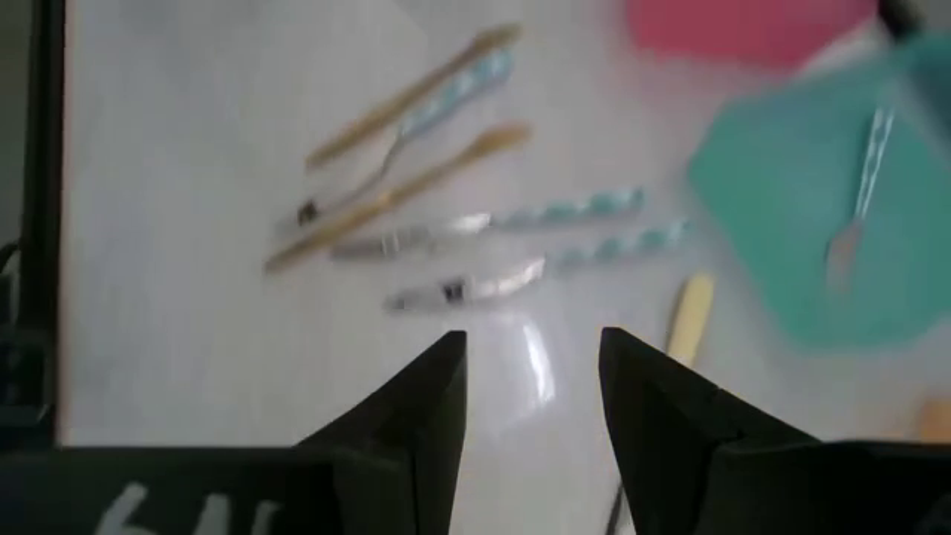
Operator: Would moving the gripper leftward in the image take it from the yellowish handle at column 694, row 305 toward the teal handle at column 491, row 69?
Robot: yes
Operator: If this image were projected onto a thin screen and watched from in front of the screen, would the yellowish handle at column 694, row 305 appear to the left or right of the teal handle at column 491, row 69?
Robot: right
